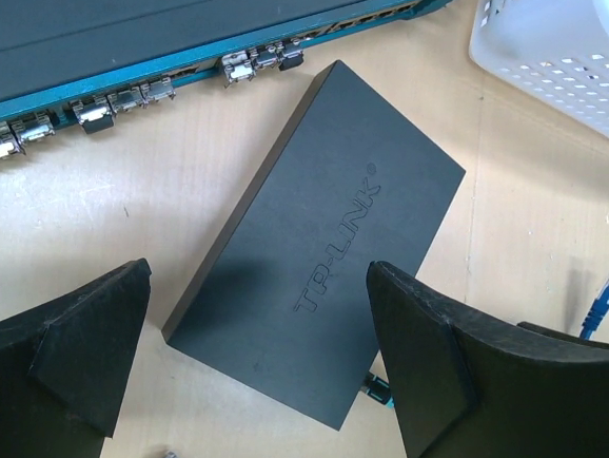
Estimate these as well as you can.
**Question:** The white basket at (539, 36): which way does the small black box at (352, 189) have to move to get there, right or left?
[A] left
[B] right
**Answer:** [B] right

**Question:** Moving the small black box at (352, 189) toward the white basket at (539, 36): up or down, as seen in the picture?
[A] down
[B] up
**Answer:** [B] up

